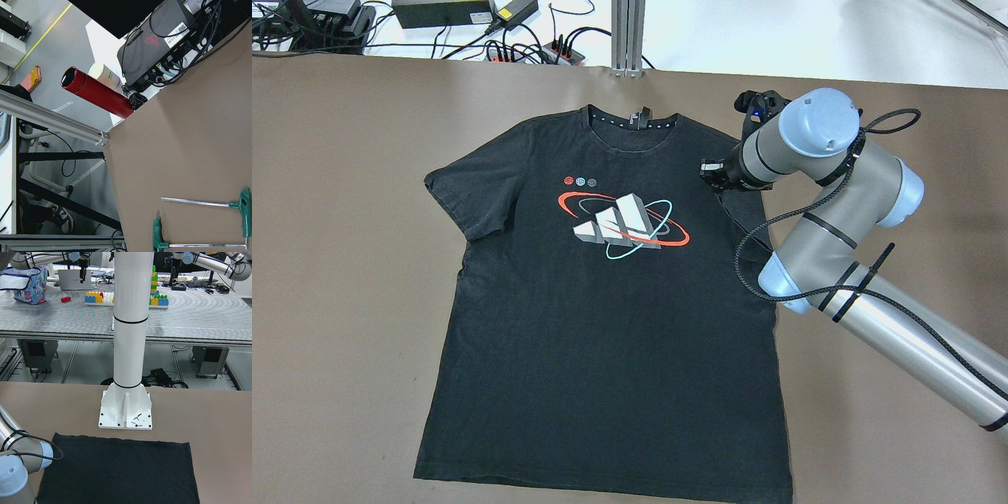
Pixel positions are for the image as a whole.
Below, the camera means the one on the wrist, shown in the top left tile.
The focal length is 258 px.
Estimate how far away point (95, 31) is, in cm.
109.0
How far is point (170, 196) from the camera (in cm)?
54.5
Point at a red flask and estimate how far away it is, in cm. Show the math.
Pixel: (96, 90)
Edges: (92, 103), (103, 84)
Span in the image = sqrt((103 - 92)^2 + (103 - 84)^2) = 22 px
Real span ≈ 6.0 cm
Distance = focal length * real span / span in the image = 258 * 6.0 / 22 = 70.4 cm
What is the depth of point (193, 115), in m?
0.580
